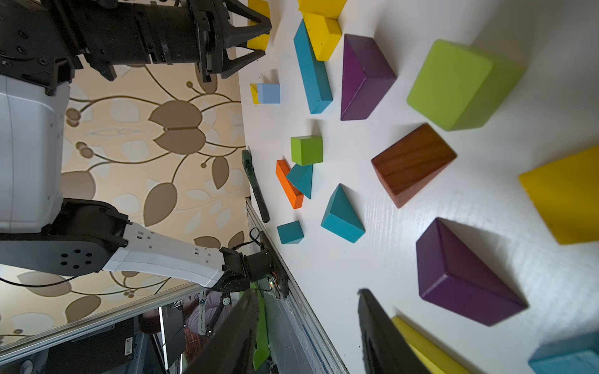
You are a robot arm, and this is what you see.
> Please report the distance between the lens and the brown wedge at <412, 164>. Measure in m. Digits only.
0.130
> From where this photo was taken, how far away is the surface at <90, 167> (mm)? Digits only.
597
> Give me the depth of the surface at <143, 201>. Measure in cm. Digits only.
67.9
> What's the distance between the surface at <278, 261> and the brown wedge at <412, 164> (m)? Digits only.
0.447
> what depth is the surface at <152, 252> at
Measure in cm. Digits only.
39.2
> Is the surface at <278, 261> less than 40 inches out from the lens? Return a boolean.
True
